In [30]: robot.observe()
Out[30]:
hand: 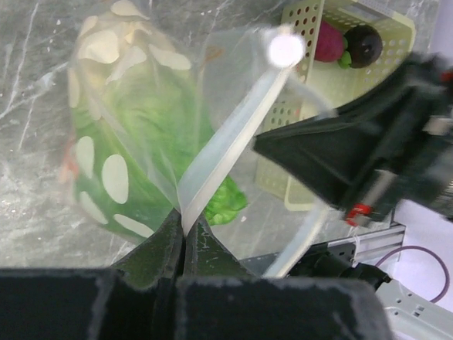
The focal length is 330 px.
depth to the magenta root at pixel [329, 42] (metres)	0.495
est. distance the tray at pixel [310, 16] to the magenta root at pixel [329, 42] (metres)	0.074
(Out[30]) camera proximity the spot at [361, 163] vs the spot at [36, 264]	spot at [361, 163]
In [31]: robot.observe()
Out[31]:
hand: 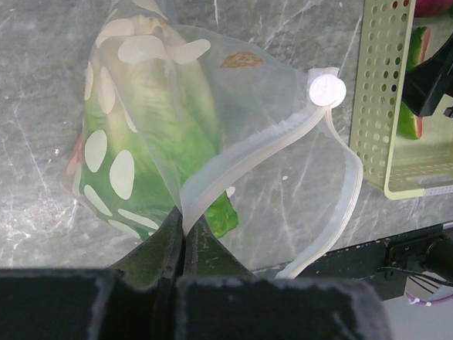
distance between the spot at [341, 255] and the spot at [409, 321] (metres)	0.244
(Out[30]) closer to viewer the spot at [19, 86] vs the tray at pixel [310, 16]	spot at [19, 86]
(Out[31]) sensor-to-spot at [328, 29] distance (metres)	0.423
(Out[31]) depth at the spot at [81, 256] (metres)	0.395
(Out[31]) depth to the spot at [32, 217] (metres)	0.363
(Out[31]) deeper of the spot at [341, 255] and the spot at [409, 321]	spot at [409, 321]
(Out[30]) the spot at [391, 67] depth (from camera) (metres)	0.547
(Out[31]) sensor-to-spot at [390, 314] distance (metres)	0.620
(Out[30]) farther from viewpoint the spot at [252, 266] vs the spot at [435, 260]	spot at [435, 260]
